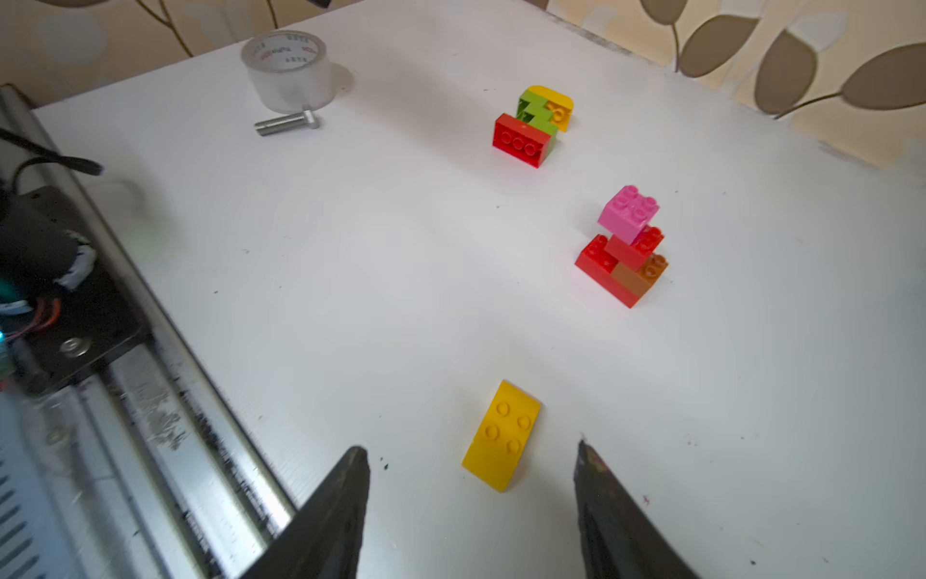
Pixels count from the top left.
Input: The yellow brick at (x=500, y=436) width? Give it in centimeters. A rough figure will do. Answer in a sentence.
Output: To grasp the yellow brick at (x=500, y=436), the gripper must open about 3 centimeters.
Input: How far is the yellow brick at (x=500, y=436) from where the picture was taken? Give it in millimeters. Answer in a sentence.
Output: The distance from the camera to the yellow brick at (x=500, y=436) is 223 millimeters.
